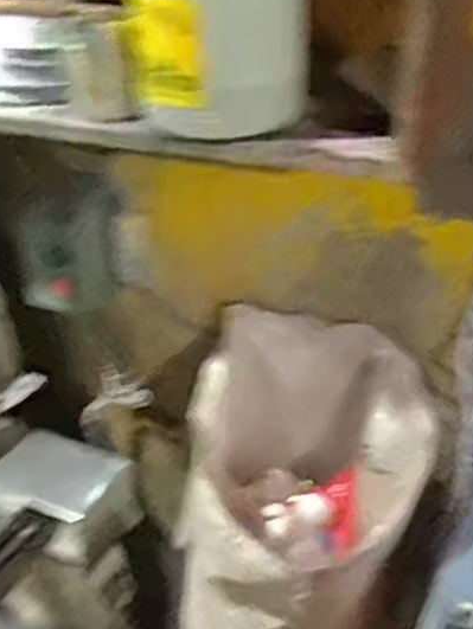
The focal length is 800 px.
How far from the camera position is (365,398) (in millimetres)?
1071

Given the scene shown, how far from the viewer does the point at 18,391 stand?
112.0 cm

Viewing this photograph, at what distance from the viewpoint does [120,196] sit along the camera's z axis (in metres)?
1.133

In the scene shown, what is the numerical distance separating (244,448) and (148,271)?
297mm

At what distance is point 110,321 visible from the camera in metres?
1.236

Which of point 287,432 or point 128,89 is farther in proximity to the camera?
point 287,432

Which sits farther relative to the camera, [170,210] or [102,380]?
[102,380]

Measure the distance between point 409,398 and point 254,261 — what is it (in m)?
0.285

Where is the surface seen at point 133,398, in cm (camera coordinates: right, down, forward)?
(-16.1, 13.2, 125.7)

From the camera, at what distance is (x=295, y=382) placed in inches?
43.99

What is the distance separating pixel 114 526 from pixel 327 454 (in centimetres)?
32.8

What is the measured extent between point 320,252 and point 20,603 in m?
0.680

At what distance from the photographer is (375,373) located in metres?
1.052

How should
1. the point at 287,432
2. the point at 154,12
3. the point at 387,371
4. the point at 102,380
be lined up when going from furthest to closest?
the point at 102,380, the point at 287,432, the point at 387,371, the point at 154,12

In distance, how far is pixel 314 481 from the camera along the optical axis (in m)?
1.142

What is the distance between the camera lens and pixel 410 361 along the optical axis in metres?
1.017

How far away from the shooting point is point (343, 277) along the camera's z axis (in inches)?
41.85

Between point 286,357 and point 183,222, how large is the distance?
240mm

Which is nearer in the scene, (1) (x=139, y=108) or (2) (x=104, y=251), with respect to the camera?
(1) (x=139, y=108)

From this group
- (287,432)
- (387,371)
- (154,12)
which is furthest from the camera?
(287,432)

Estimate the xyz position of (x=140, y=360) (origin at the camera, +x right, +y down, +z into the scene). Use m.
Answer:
(-0.150, 0.072, 1.255)

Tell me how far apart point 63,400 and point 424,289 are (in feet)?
2.094

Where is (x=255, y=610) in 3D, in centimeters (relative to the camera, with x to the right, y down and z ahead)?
(2.2, 34.7, 93.4)
